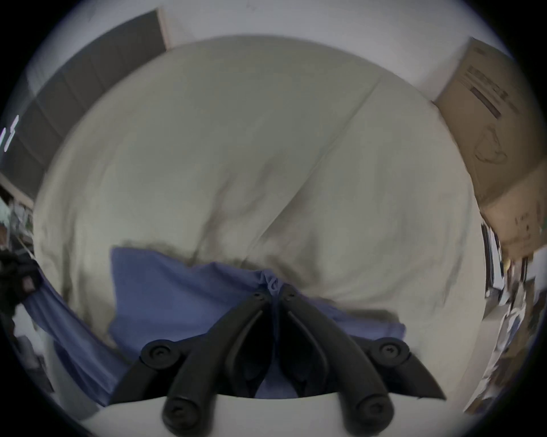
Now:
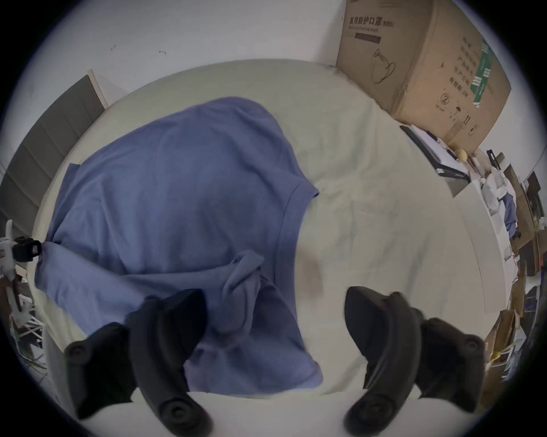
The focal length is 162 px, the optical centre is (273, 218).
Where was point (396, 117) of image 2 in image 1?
[482, 211]
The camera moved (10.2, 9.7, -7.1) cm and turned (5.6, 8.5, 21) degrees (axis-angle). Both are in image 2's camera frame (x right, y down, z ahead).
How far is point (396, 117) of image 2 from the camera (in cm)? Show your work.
Match in image 1: (482, 211)
Lens distortion: too large to triangulate
Estimated depth ≈ 29.5 cm
